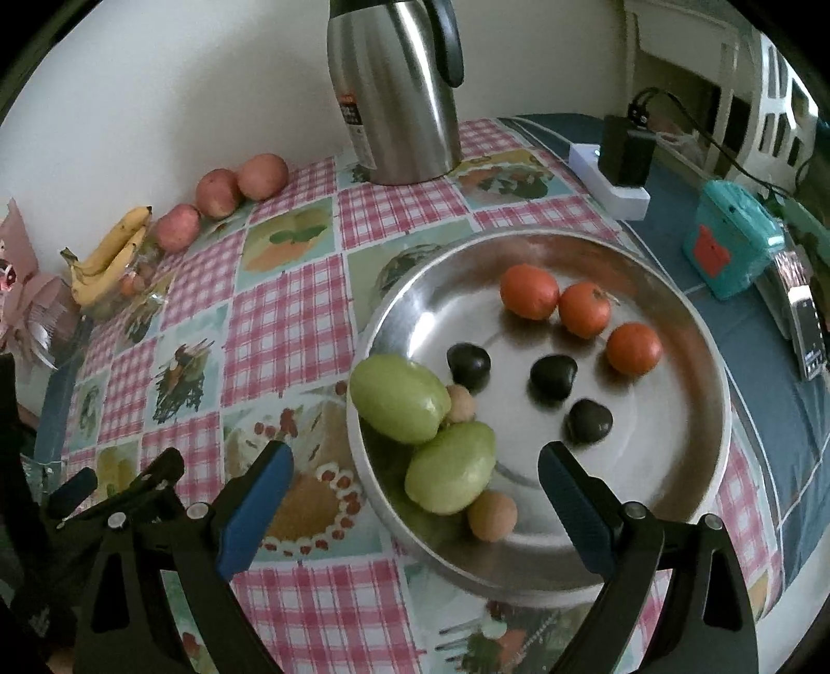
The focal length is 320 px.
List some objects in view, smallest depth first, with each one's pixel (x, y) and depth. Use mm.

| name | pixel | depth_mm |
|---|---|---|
| small brown ball | [493, 516] | 138 |
| green oval fruit | [445, 475] | 140 |
| green oval fruit | [398, 396] | 143 |
| large metal bowl | [665, 449] | 144 |
| black round fruit | [589, 421] | 150 |
| black round fruit | [552, 377] | 166 |
| small brown ball | [463, 405] | 170 |
| red tomato | [584, 309] | 172 |
| red tomato | [529, 292] | 182 |
| black round fruit | [469, 364] | 182 |
| black power adapter | [627, 147] | 184 |
| white power strip | [620, 203] | 229 |

